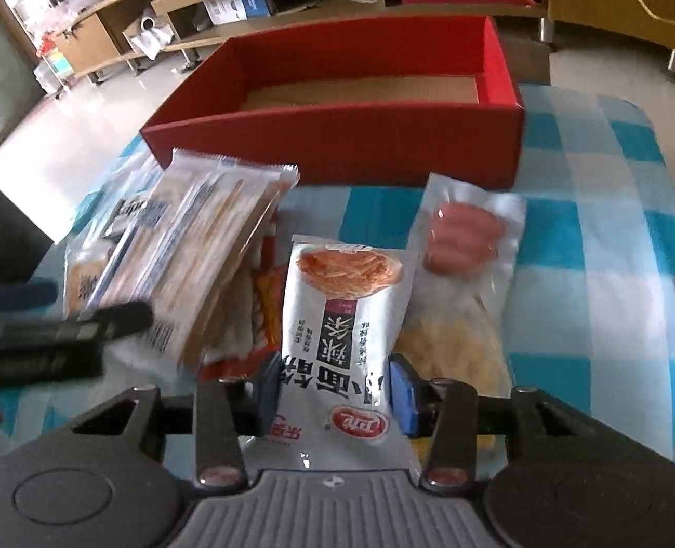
Measured from the camera, the point at <474, 106> is 198 millimetres away.
From the viewpoint, the point at <541, 14> is farther than the point at <528, 310> by approximately 437 millimetres.
The estimated distance from the point at <474, 106> to the point at <528, 310> is 120 millimetres.
Going straight from the point at <310, 251> to the point at <541, 14> covers 890 millimetres.
The distance from the camera to the point at <331, 253> is 153 millimetres.
The point at <310, 251> appears at a camera distance of 154 millimetres.
The estimated depth of the point at <131, 150> from the camera is 388 millimetres.
From where the picture was taken, the point at <99, 388> is about 236 millimetres away.
